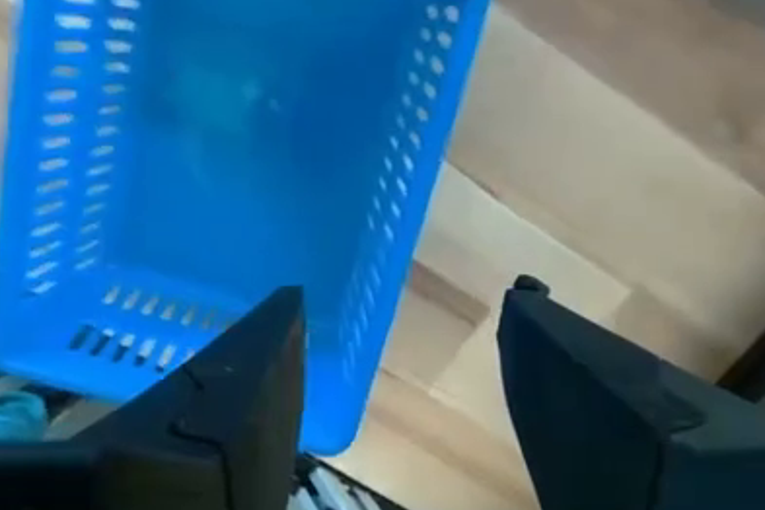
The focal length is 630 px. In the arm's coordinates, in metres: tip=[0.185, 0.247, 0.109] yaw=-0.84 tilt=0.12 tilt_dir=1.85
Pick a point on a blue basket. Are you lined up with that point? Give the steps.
Blue basket: pixel (254, 2)
Spot straight below the gripper: (411, 202)
Error right in the picture: about -0.054 m
Error up in the picture: about 0.050 m
Picture right, in the arm's axes = (cos(yaw), sin(yaw)) = (cos(-0.84), sin(-0.84)) = (0.667, -0.745)
Picture up, in the arm's axes = (-sin(yaw), cos(yaw)) = (0.745, 0.667)
Move = error right * picture right + error up * picture up = -0.054 * (0.667, -0.745) + 0.050 * (0.745, 0.667) = (0.001, 0.074) m
Target = tip + move = (0.185, 0.247) + (0.001, 0.074) = (0.186, 0.321) m
Length of the move = sqrt(0.001^2 + 0.074^2) = 0.074 m
Lined up (within 0.02 m)? 0.074 >= 0.02, so no
